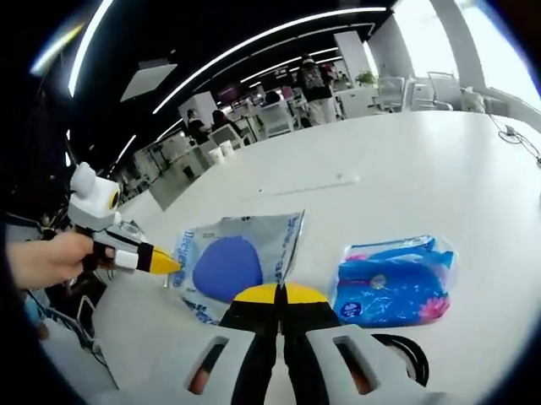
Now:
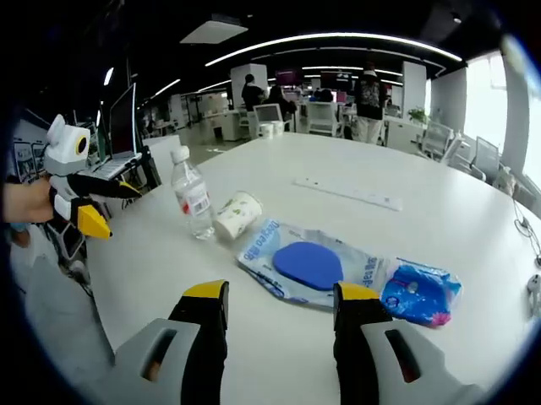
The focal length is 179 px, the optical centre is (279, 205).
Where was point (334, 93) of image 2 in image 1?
[279, 91]
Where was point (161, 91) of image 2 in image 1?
[123, 152]
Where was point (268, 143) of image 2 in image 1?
[222, 167]
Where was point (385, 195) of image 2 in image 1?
[335, 173]
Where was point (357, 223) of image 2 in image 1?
[303, 219]
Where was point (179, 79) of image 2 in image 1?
[135, 135]
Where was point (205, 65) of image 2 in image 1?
[153, 113]
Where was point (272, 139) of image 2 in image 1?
[224, 161]
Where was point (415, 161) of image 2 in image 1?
[371, 121]
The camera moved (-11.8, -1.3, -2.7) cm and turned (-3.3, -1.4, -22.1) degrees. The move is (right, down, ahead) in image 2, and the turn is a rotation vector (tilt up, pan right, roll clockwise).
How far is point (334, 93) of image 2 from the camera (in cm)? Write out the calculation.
In image 1: (279, 91)
Lens distortion: too large to triangulate
Estimated depth: about 263.2 cm
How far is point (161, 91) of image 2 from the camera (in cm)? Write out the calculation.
In image 1: (123, 152)
Lens distortion: too large to triangulate
Estimated depth: about 374.8 cm
